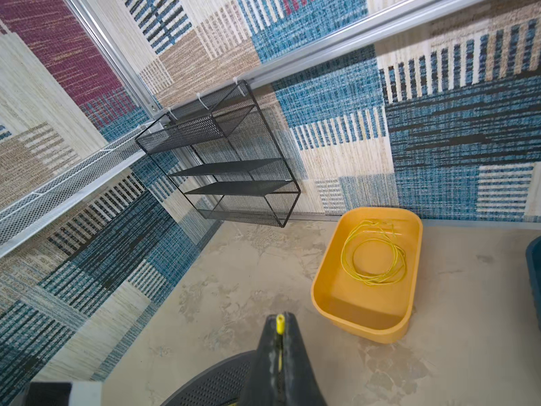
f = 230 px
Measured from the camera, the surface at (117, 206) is 0.67 meters away.
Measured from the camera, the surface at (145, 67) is 0.64 meters away.
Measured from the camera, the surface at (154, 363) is 0.55 meters away.
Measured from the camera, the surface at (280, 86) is 0.49 meters away.
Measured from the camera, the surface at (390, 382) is 0.33 meters away.
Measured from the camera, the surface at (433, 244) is 0.44 meters away.
